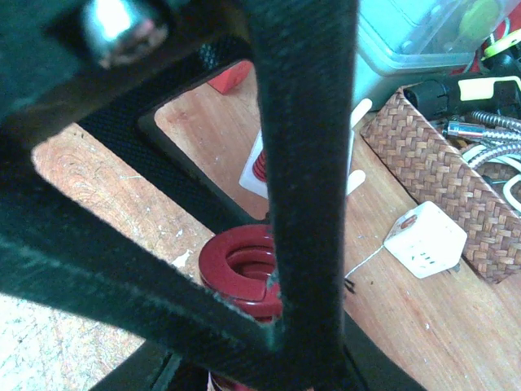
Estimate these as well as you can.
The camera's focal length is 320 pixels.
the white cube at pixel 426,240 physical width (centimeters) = 7.5
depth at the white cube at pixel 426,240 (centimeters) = 32.6
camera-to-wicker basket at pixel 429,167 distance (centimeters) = 39.2
